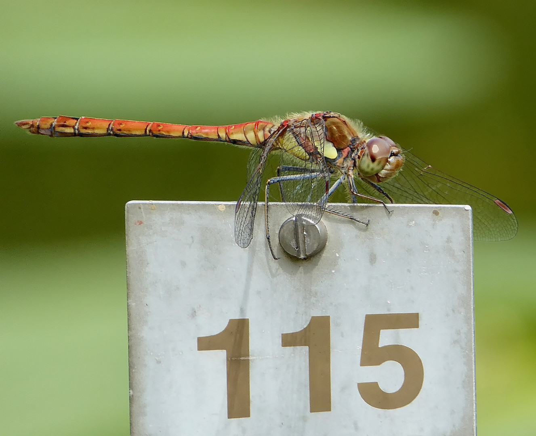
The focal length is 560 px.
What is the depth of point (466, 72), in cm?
9.7
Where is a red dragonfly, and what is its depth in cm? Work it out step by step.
Location: (312, 168)
Opposite edges: (16, 123), (507, 206)
Apparent size = √((507 - 16)² + (206 - 123)²) = 498 px
True size ≈ 6.0 cm
Distance = focal length · true size / apparent size = 560 · 6.0 / 498 = 6.7 cm
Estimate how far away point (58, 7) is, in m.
0.076
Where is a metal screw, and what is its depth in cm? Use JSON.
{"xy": [302, 237], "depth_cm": 4.9}
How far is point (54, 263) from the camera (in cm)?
8.0
